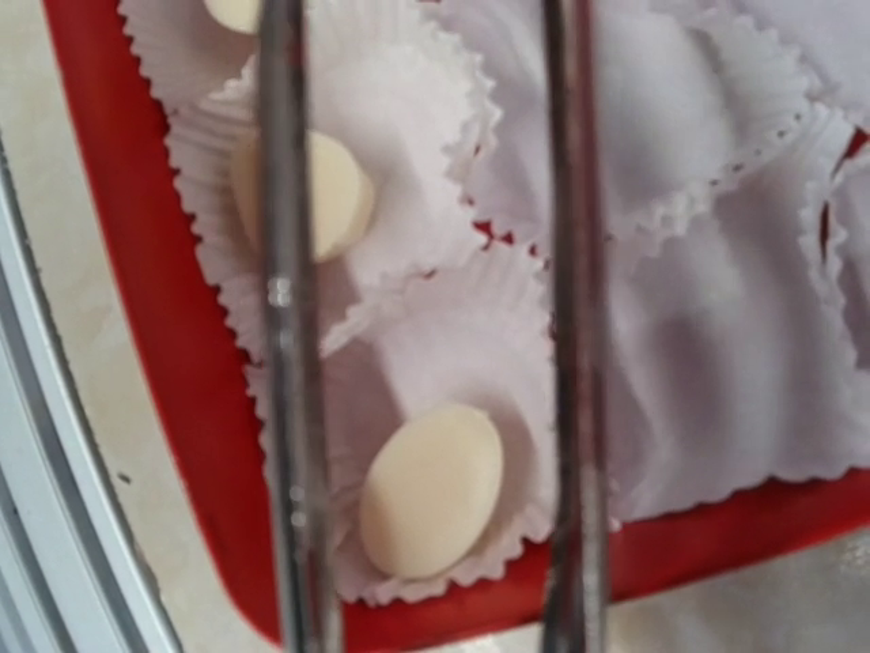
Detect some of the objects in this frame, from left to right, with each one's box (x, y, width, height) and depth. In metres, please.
- red tray: [44, 0, 826, 652], 0.130 m
- white paper baking cup: [118, 0, 138, 113], 0.153 m
- white paper baking cup: [167, 0, 326, 361], 0.149 m
- cream oval candy: [230, 131, 144, 132], 0.146 m
- white paper baking cup: [245, 365, 28, 123], 0.149 m
- white paper baking cup: [324, 244, 232, 360], 0.152 m
- cream oval candy: [359, 404, 145, 176], 0.144 m
- white paper baking cup: [428, 0, 124, 245], 0.137 m
- white paper baking cup: [599, 11, 211, 228], 0.120 m
- white paper baking cup: [610, 106, 260, 415], 0.124 m
- white paper baking cup: [802, 146, 68, 277], 0.122 m

